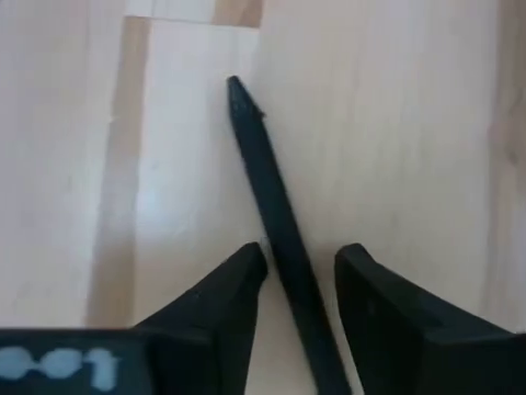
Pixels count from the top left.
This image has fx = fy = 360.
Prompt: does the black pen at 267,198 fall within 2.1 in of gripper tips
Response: yep

